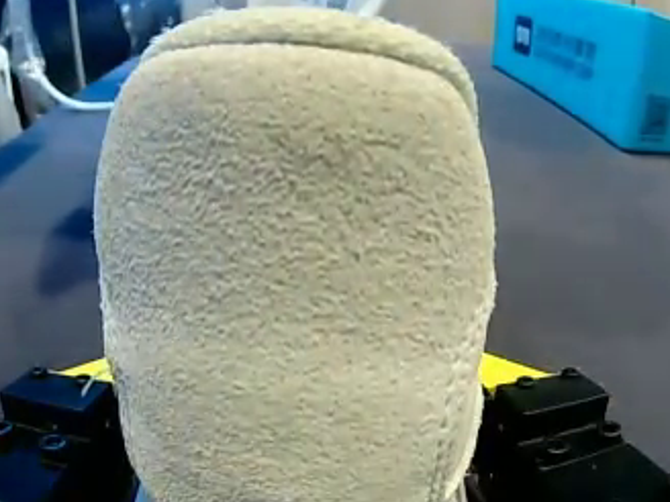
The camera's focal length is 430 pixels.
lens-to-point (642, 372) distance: 15.0 cm
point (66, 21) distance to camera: 139.9 cm
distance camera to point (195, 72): 5.1 cm
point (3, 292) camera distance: 18.0 cm
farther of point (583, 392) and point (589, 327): Point (589, 327)
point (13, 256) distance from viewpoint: 20.5 cm
